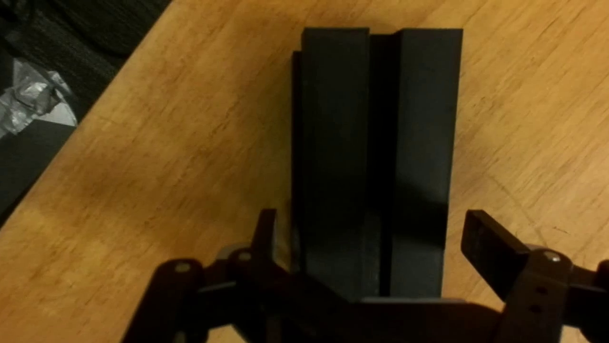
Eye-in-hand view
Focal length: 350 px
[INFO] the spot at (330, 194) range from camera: 14.1 cm.
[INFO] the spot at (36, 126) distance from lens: 23.7 cm.
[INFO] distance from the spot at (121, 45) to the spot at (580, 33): 106.8 cm.
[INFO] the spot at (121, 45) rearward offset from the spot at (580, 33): 79.8 cm.
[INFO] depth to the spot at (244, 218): 17.9 cm.
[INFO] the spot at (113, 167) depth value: 16.5 cm.
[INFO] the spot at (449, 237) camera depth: 19.3 cm.
